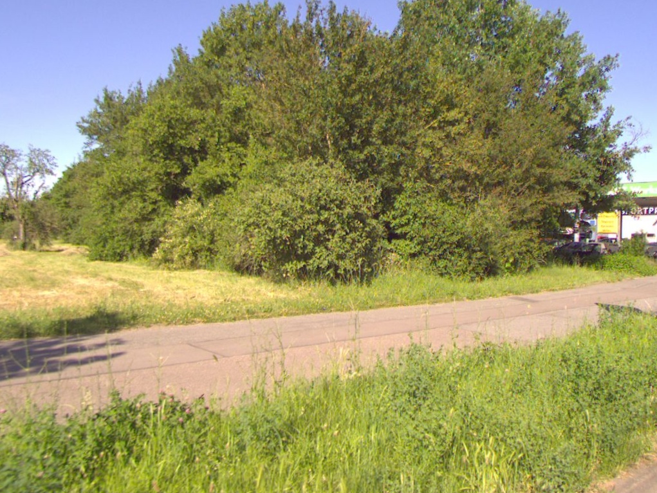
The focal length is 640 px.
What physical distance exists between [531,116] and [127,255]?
17.0 metres

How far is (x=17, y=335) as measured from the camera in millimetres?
7590

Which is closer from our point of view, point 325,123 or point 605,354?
point 605,354

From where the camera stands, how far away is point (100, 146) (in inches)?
1400

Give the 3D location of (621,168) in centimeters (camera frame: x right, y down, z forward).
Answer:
(1167, -300, 2584)

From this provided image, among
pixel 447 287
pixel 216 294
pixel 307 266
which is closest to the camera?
pixel 216 294

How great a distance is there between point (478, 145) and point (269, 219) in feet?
27.6

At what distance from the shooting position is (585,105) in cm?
2500

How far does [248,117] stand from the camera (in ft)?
78.8

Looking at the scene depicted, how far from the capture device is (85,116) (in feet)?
104

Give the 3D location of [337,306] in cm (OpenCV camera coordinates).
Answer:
(16, 107, 1177)

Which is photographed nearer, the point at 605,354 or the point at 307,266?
the point at 605,354

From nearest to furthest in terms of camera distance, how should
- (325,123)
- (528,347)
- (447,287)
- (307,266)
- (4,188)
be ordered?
1. (528,347)
2. (307,266)
3. (447,287)
4. (325,123)
5. (4,188)

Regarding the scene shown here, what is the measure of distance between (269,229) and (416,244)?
5.86 meters

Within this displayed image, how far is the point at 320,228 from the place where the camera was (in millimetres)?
13767

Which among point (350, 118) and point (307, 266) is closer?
point (307, 266)

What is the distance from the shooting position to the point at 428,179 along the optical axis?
18265 millimetres

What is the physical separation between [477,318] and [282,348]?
487 cm

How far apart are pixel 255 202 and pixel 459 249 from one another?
660 cm

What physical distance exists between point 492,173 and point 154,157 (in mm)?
12656

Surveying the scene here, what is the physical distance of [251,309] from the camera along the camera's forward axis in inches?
408

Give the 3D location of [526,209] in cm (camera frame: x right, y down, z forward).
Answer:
(702, -127, 2294)

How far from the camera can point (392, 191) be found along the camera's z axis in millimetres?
18945
